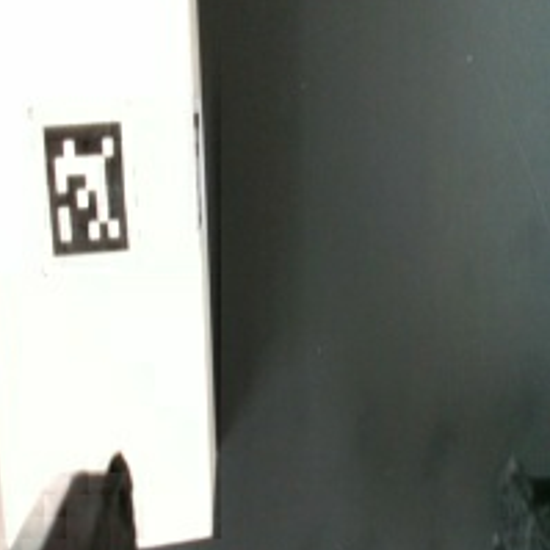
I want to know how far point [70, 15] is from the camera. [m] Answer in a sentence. Seen from the camera, point [70, 15] lies at a depth of 0.114 m.
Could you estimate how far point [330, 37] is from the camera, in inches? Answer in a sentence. The distance from the camera to point [330, 37] is 5.8 in.
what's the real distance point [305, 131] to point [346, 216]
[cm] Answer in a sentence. The distance of point [305, 131] from point [346, 216] is about 2.3 cm.
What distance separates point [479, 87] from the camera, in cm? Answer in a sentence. The camera sees point [479, 87] at a depth of 15.4 cm.
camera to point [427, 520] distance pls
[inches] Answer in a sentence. The distance from the camera to point [427, 520] is 6.8 in.
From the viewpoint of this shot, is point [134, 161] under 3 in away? No.
